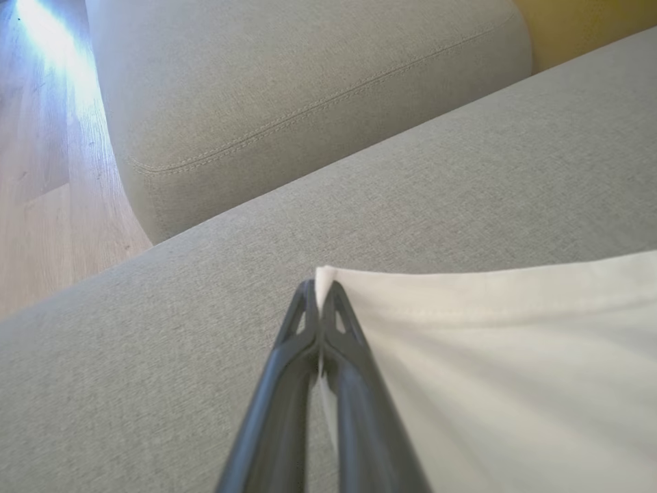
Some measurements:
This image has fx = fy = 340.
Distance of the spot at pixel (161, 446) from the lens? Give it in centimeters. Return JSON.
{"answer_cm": 15.1}
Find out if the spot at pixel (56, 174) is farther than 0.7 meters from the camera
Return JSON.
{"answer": true}
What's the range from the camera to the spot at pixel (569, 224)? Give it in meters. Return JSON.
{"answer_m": 0.185}
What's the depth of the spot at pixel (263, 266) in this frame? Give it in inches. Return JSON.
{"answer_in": 8.1}
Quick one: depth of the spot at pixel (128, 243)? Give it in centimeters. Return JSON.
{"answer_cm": 74.9}
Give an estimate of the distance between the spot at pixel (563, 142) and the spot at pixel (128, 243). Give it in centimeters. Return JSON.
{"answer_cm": 81.1}
